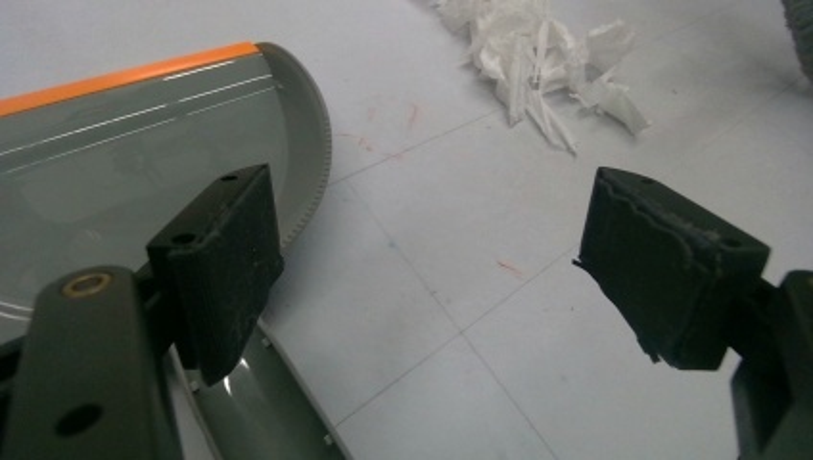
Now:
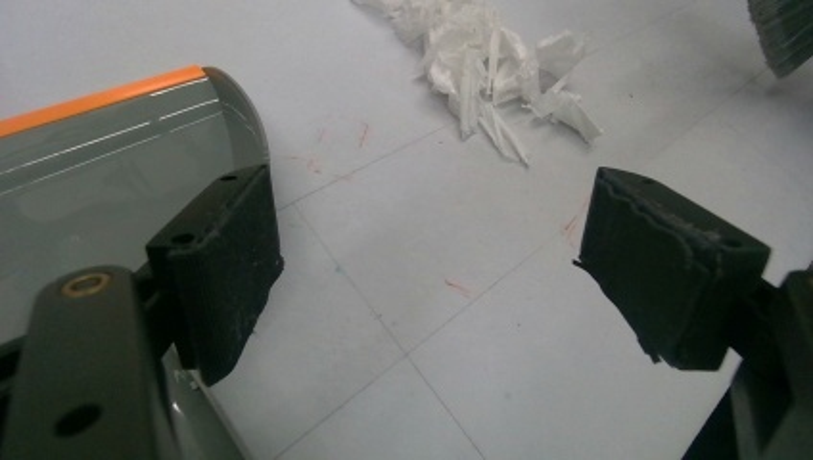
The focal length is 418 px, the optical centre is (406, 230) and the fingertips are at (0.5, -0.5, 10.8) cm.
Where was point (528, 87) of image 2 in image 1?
[576, 76]
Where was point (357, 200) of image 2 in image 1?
[409, 178]
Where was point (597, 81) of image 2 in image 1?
[645, 74]
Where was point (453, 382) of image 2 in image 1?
[508, 362]
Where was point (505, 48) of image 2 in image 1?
[553, 38]
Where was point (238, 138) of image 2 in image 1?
[293, 114]
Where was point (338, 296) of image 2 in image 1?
[392, 271]
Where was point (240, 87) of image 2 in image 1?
[299, 62]
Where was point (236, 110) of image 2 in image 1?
[293, 85]
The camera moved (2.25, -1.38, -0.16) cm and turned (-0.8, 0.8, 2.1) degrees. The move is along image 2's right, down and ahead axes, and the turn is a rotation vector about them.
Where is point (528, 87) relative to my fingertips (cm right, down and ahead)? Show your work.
In image 1: (576, 76)
Lens distortion: small
With the camera's turn undone = (576, 76) rotated by (0.8, -0.8, -2.1) degrees = (564, 64)
Disparity in x = 564 − 528 = 36 px
Pixels from centre = 564 − 406 = 158 px
Depth = (focal length × move right − pixels from centre × move ahead) ÷ disparity = (418 × 2.25 − 158 × (-0.16)) ÷ 36 = (940.5 − (-25.28)) ÷ 36 = 965.78 ÷ 36 = 26.8 cm
Right of the camera = (x − centre x) × depth ÷ focal length = (528 − 406) × 26.8 ÷ 418 = 7.8 cm
Down from the camera = (y − centre y) × depth ÷ focal length = (87 − 230) × 26.8 ÷ 418 = -9.2 cm
Offset = (right, down, depth) − fingertips = (7.8, -9.2, 26.8) − (0.5, -0.5, 10.8) = (7.3, -8.7, 16.0) cm
Would the fingertips close on that exact spot? no
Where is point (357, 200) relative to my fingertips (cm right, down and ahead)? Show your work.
In image 1: (409, 178)
Lens distortion: small
With the camera's turn undone = (409, 178) rotated by (0.8, -0.8, -2.1) degrees = (401, 172)
Disparity in x = 401 − 357 = 44 px
Pixels from centre = 401 − 406 = -5 px
Depth = (focal length × move right − pixels from centre × move ahead) ÷ disparity = (418 × 2.25 − (-5) × (-0.16)) ÷ 44 = (940.5 − 0.8) ÷ 44 = 939.7 ÷ 44 = 21.4 cm
Right of the camera = (x − centre x) × depth ÷ focal length = (357 − 406) × 21.4 ÷ 418 = -2.5 cm
Down from the camera = (y − centre y) × depth ÷ focal length = (200 − 230) × 21.4 ÷ 418 = -1.5 cm
Offset = (right, down, depth) − fingertips = (-2.5, -1.5, 21.4) − (0.5, -0.5, 10.8) = (-3.0, -1.0, 10.6) cm
Would the fingertips close on that exact spot? no
